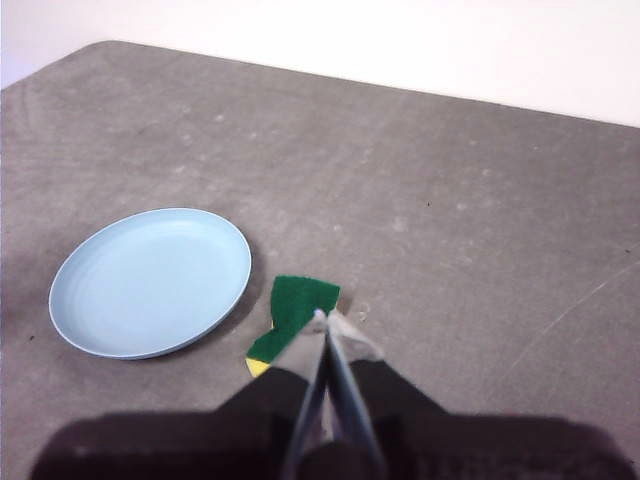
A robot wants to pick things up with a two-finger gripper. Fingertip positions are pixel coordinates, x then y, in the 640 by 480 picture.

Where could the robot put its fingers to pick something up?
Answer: [[105, 385], [137, 306]]

